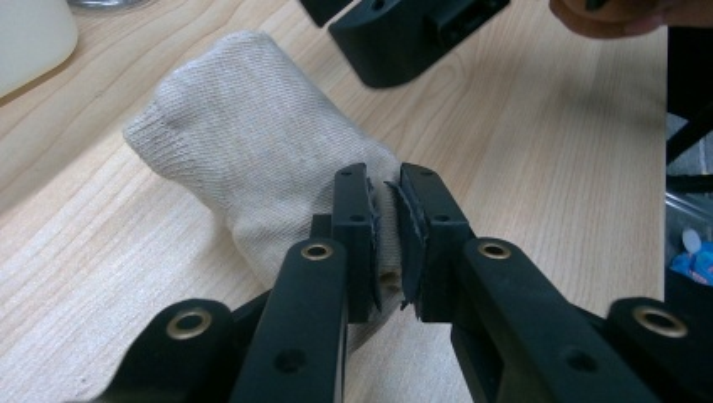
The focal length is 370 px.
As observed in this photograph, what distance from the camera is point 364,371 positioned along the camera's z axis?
0.109 m

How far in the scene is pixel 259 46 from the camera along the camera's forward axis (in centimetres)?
9.8

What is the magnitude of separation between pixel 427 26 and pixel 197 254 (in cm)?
9.8

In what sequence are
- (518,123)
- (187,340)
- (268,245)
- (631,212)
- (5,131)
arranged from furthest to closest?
(518,123) > (631,212) > (5,131) > (268,245) > (187,340)

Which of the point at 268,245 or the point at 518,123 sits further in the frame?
the point at 518,123

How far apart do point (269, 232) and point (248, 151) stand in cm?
2.4

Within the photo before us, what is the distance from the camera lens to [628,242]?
0.150 metres

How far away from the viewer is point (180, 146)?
3.79 inches

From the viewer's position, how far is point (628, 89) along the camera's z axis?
208mm

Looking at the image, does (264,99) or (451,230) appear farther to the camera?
(264,99)

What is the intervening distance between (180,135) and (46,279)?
2.54 inches

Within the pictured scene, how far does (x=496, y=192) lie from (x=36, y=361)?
16.3 centimetres

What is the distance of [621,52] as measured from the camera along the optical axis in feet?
0.750

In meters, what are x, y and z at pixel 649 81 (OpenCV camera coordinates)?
(0.175, -0.072, 0.216)

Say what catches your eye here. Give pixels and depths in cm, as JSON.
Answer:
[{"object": "beige knitted sock", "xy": [253, 151], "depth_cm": 10.1}]

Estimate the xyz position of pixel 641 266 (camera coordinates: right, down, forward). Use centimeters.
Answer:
(11.4, 2.6, 14.5)

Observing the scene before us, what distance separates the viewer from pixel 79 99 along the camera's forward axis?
0.484 ft

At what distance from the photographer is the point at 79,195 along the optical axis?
126 mm
